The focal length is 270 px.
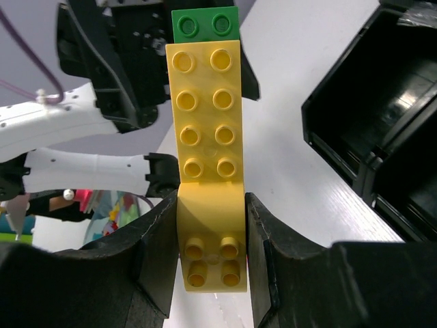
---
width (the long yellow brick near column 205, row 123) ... 3 cm.
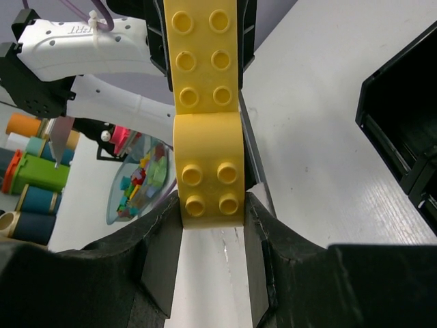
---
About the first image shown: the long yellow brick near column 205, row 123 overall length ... 6 cm.
